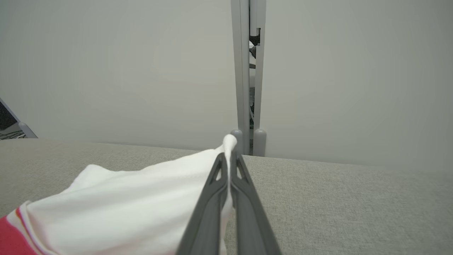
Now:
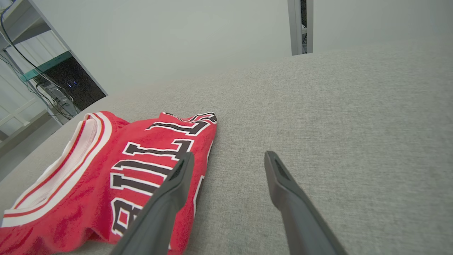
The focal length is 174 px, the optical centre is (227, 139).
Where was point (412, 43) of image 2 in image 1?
[383, 197]
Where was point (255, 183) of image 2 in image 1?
out of view
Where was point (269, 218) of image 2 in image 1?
out of view
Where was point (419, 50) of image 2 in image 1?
[392, 221]
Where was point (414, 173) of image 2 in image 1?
out of view
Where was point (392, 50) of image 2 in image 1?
[357, 209]
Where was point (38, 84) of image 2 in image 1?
out of view
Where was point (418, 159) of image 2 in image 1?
out of view
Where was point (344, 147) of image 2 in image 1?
out of view
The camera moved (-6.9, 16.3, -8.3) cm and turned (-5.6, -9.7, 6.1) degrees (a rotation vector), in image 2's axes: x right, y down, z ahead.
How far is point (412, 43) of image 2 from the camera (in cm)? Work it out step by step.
Match in image 1: (383, 197)
Lens distortion: too large to triangulate
Depth by eye ≈ 23.4 cm
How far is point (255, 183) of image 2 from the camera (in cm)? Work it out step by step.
Match in image 1: out of view, so can't triangulate
Depth by eye ≈ 14.7 cm
